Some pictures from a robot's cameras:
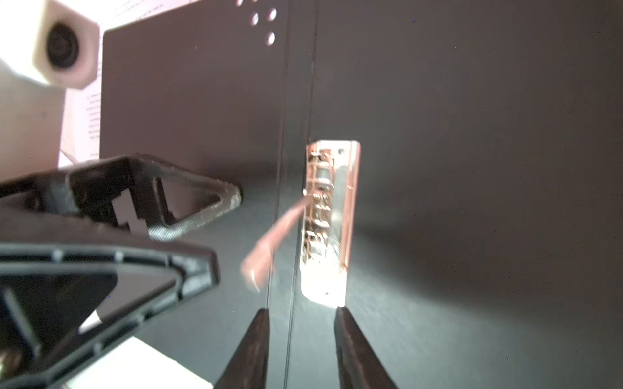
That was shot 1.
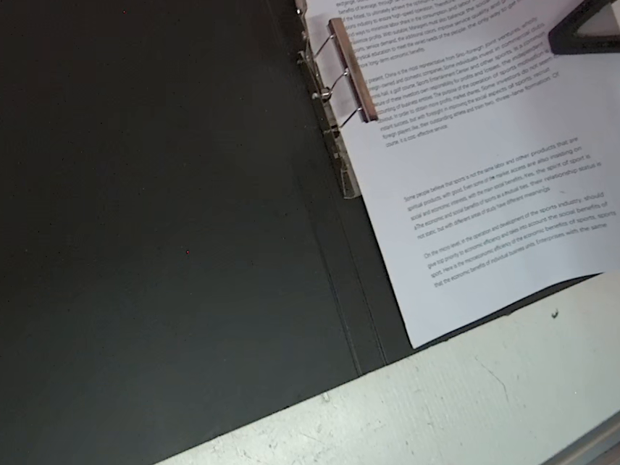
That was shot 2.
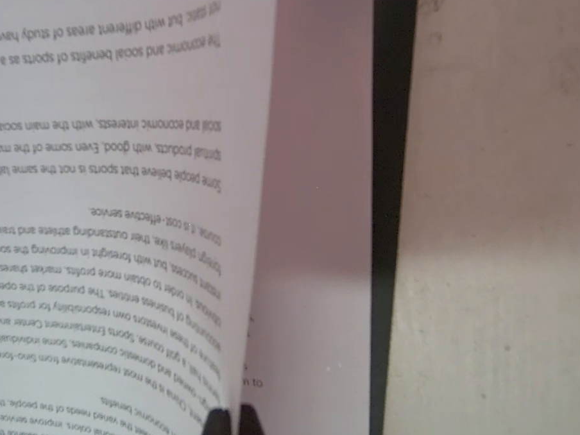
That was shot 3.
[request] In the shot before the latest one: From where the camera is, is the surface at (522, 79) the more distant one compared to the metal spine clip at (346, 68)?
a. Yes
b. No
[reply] a
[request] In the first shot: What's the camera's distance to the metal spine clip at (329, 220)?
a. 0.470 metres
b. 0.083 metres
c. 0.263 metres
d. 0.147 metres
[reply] d
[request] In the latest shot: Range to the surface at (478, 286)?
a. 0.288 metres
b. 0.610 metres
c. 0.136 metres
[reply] c
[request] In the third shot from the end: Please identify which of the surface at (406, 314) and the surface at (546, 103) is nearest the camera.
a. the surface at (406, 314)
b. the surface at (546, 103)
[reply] b
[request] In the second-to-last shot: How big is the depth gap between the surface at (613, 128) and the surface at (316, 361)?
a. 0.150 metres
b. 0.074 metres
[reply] a
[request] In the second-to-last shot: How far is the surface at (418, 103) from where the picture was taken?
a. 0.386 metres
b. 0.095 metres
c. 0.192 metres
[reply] a
